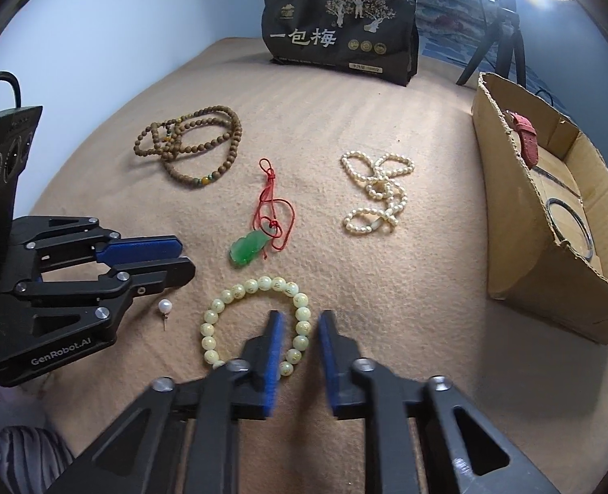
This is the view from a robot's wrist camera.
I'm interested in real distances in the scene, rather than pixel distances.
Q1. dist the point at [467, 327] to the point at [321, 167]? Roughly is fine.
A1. 6 inches

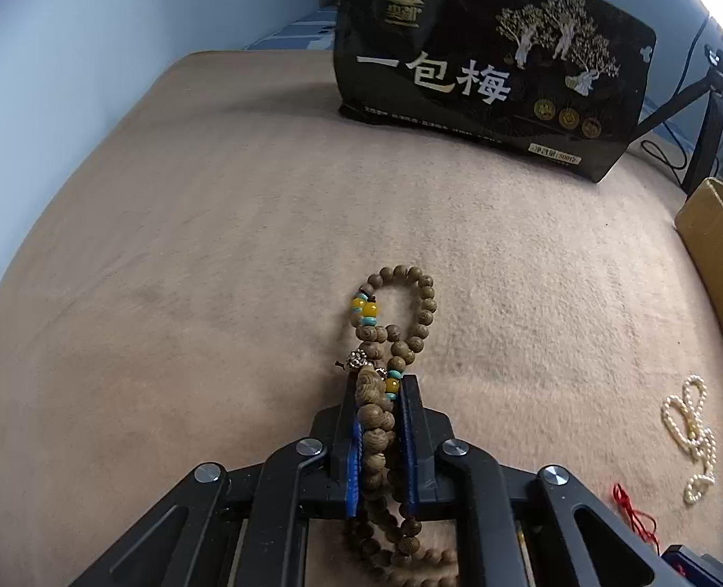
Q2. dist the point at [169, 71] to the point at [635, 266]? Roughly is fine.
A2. 21 inches

